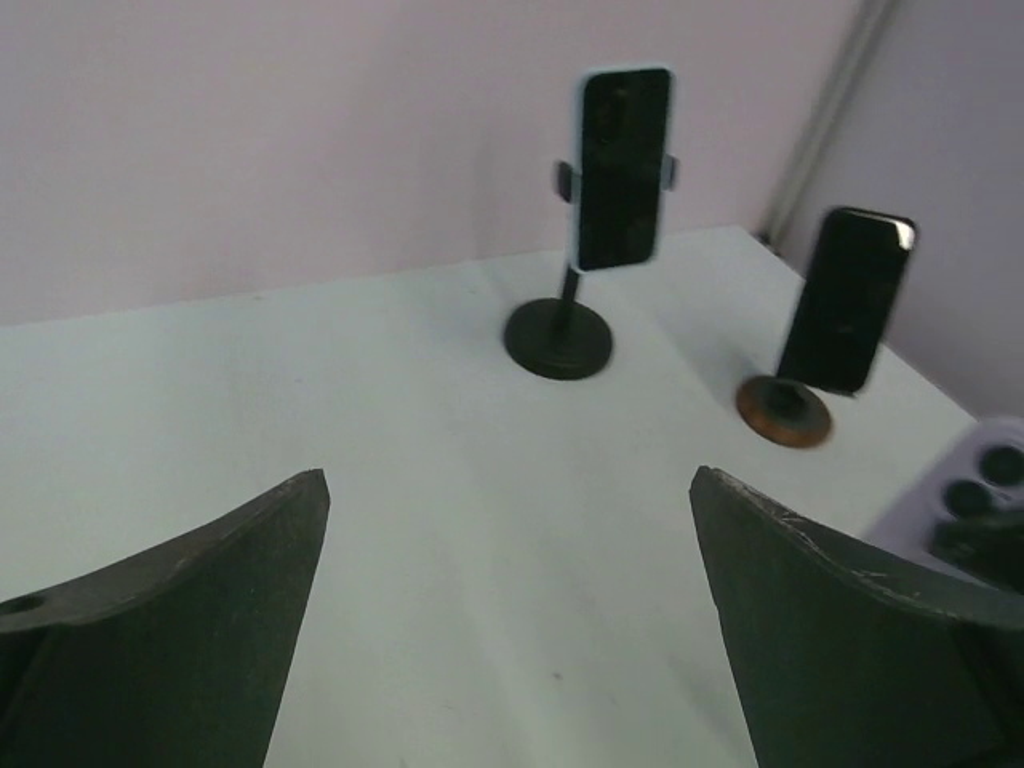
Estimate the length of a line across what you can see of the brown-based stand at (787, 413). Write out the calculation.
Actual size ~ 9.2 cm
Endpoints: (736, 396), (831, 428)
Size in the image = sqrt((831 - 736)**2 + (428 - 396)**2) = 100 px
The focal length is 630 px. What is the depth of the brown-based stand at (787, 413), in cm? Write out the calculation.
Depth = focal length * actual size / size in the image = 630 * 9.2 / 100 = 58.0 cm
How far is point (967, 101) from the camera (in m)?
0.64
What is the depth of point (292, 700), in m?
0.36
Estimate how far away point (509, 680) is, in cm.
38.7
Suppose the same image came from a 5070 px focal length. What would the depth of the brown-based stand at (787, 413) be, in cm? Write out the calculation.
Depth = focal length * actual size / size in the image = 5070 * 9.2 / 100 = 466.4 cm
